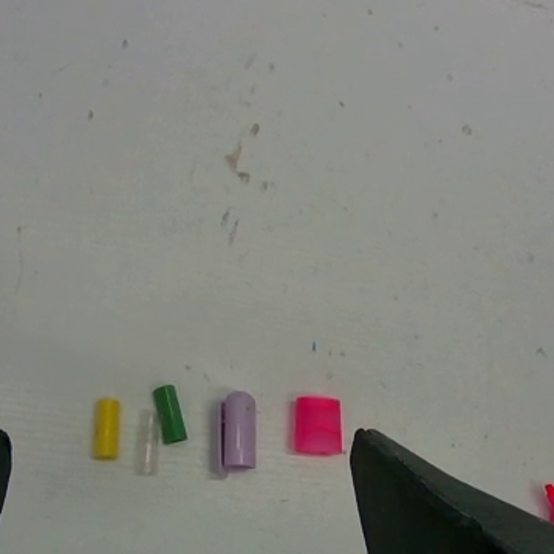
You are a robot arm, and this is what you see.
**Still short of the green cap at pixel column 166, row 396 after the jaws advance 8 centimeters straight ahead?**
Yes

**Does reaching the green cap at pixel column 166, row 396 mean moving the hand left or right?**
I'm going with left.

